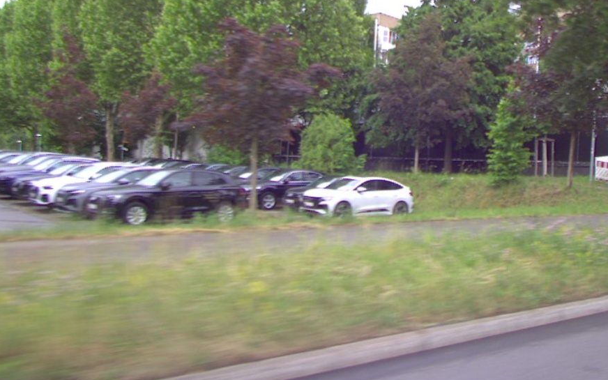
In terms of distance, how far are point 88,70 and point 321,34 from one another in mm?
28540

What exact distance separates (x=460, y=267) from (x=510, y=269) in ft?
2.81

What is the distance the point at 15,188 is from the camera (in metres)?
25.9

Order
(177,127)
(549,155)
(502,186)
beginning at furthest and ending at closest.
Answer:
1. (549,155)
2. (502,186)
3. (177,127)

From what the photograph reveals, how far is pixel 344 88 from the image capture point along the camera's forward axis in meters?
41.7

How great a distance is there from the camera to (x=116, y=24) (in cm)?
5074

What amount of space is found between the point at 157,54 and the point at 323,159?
53.0ft

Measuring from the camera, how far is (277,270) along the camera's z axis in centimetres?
695

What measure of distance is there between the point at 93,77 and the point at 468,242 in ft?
181

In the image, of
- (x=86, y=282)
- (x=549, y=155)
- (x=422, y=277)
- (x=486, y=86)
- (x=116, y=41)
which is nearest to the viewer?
(x=86, y=282)

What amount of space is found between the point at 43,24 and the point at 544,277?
64.7 m

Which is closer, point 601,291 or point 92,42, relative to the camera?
point 601,291

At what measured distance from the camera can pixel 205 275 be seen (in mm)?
7273

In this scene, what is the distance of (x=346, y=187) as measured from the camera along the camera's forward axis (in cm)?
2453

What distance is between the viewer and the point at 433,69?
30.1m

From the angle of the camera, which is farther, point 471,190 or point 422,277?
point 471,190

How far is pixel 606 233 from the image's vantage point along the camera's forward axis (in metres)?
10.6

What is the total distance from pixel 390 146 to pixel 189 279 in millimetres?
32548

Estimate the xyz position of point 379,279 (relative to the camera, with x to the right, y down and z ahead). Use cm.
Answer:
(83, 93, 749)

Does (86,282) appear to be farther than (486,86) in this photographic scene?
No

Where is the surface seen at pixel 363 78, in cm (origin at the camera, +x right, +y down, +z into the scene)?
(318, -567, 3615)

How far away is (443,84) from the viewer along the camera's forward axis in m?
28.9

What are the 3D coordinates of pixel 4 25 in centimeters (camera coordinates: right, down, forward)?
(-3036, -1621, 7367)
